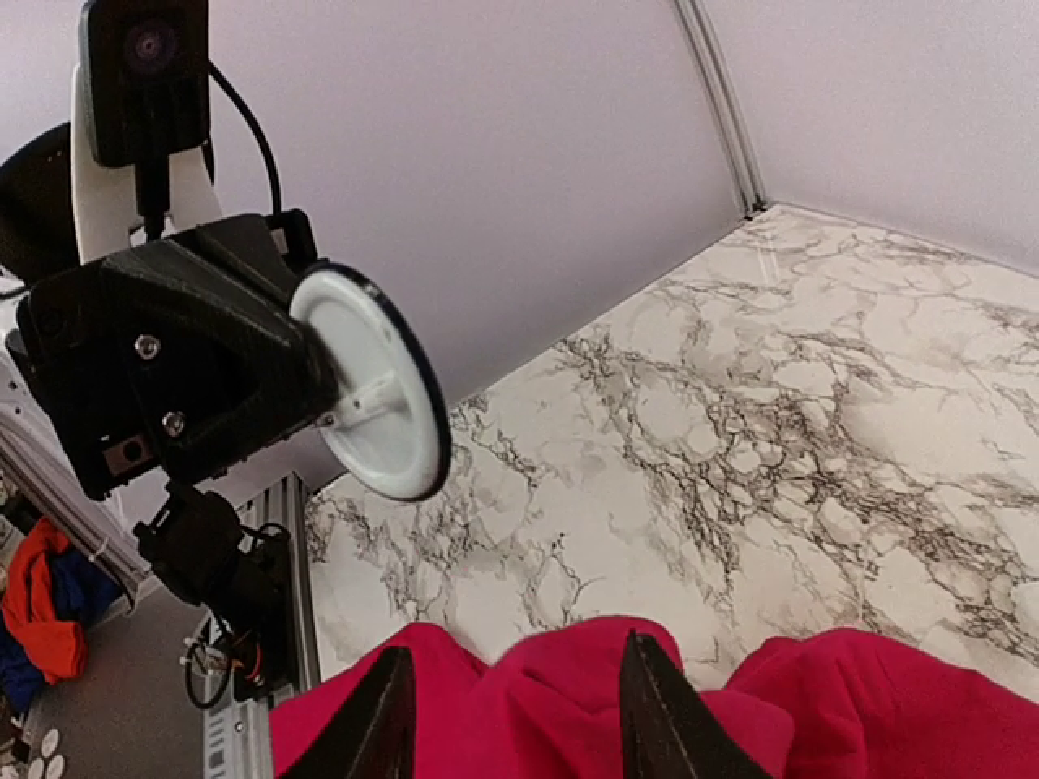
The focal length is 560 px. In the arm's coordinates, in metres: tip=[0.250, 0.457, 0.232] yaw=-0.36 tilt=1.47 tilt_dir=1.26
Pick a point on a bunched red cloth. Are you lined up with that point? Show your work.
Bunched red cloth: at (812, 714)
Spot straight below the gripper: below the picture
Gap right in the picture ≈ 0.065 m
Gap up in the picture ≈ 0.030 m
Picture right, in the arm's axes = (cos(yaw), sin(yaw)) = (cos(-0.36), sin(-0.36)) = (0.936, -0.352)
Picture up, in the arm's axes = (-sin(yaw), cos(yaw)) = (0.352, 0.936)
Move = gap right * picture right + gap up * picture up = 0.065 * (0.936, -0.352) + 0.030 * (0.352, 0.936) = (0.071, 0.005) m
Target = tip + move = (0.250, 0.457) + (0.071, 0.005) = (0.321, 0.462) m
Distance to move = sqrt(0.071^2 + 0.005^2) = 0.071 m
Lined up (within 0.02 m)? 0.071 >= 0.02, so no
